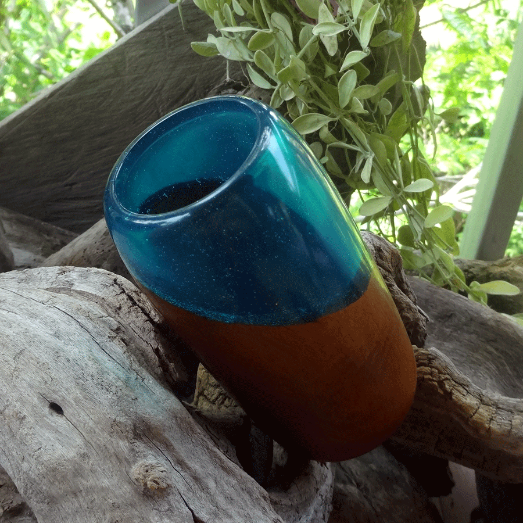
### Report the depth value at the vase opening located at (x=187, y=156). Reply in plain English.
The vase opening located at (x=187, y=156) lies at roughly 44.4 centimeters from the camera.

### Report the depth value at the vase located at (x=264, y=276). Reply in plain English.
The vase located at (x=264, y=276) lies at roughly 36.3 centimeters from the camera.

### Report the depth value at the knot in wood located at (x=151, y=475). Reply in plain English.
The knot in wood located at (x=151, y=475) lies at roughly 37.2 centimeters from the camera.

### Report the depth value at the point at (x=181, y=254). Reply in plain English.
The point at (x=181, y=254) lies at roughly 36.1 centimeters from the camera.

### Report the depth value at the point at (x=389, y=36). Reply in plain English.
The point at (x=389, y=36) lies at roughly 54.7 centimeters from the camera.

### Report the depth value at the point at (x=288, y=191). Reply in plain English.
The point at (x=288, y=191) lies at roughly 36.3 centimeters from the camera.

